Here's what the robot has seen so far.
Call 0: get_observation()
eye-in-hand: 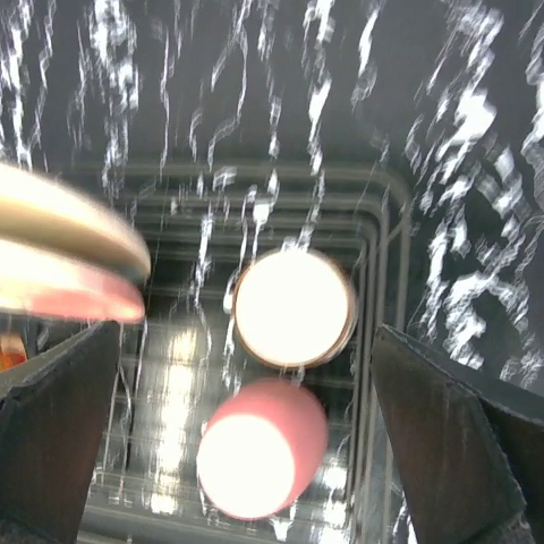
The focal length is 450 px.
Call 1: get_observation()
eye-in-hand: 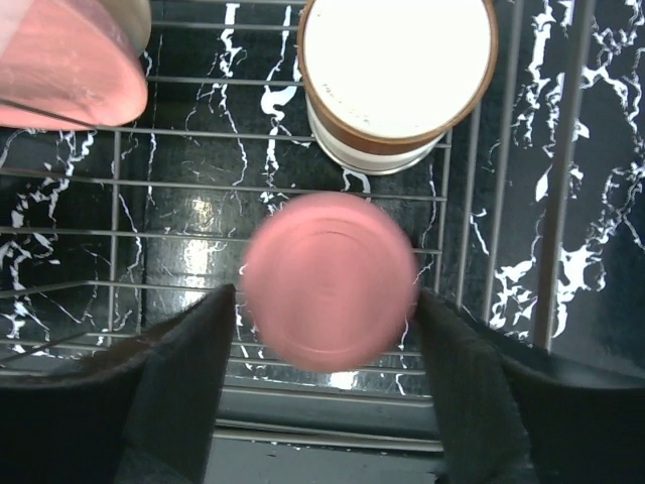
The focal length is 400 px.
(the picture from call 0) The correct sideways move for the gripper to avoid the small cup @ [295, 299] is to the left.
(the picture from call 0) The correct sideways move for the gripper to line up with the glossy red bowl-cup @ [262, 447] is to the right.
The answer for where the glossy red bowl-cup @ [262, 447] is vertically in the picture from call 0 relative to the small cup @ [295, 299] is down.
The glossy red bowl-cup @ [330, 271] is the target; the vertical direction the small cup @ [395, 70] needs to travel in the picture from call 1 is down.
